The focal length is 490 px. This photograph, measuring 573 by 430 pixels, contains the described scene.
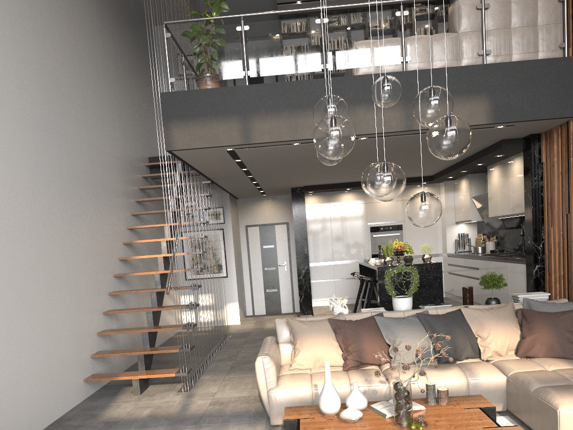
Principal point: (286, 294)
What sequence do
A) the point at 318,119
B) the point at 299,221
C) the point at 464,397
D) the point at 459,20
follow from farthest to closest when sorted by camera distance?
the point at 299,221
the point at 459,20
the point at 464,397
the point at 318,119

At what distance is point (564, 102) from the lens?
199 inches

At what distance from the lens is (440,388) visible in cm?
347

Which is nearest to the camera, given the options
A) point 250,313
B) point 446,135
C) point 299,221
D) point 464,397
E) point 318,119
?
point 446,135

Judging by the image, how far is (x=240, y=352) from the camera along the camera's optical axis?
7359 mm

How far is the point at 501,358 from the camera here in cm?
449

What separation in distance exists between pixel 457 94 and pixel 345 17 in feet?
4.66

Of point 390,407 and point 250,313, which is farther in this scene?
point 250,313

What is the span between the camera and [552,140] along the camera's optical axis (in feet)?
18.3

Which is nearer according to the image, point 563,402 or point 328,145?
point 328,145

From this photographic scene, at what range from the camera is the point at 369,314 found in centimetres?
491

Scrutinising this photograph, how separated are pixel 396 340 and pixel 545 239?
2733 millimetres

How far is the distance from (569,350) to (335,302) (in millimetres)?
2210

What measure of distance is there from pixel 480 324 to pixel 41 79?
16.5 feet

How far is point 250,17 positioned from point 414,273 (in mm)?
6971

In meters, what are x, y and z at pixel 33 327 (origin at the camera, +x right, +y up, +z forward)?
(-2.37, -0.31, 4.58)

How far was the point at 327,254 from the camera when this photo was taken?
394 inches

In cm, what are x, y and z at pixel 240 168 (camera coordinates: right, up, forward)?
(-63, 175, 679)

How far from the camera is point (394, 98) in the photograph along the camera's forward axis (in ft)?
8.77

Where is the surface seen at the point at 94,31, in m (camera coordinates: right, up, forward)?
(-2.57, 3.51, 6.54)

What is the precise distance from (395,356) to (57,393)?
133 inches

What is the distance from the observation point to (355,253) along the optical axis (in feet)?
32.7

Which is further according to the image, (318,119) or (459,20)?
(459,20)
